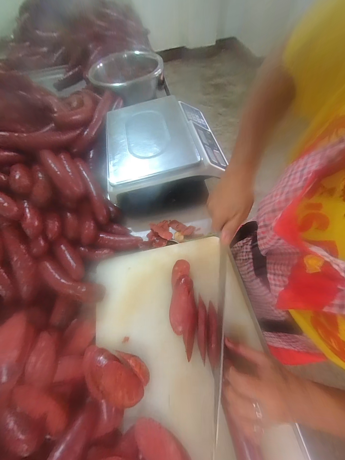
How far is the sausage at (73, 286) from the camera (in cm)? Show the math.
Edges: (38, 265), (102, 299)
True size: about 14.6 cm
Apparent size = sqrt((102 - 38)^2 + (299 - 265)^2) = 72 px
Focal length: about 170 px
Depth = focal length * true size / apparent size = 170 * 14.6 / 72 = 34.5 cm
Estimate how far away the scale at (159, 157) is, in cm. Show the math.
Edges: (106, 163), (228, 163)
True size: about 37.7 cm
Apparent size = 228 - 106 = 122 px
Depth = focal length * true size / apparent size = 170 * 37.7 / 122 = 52.5 cm
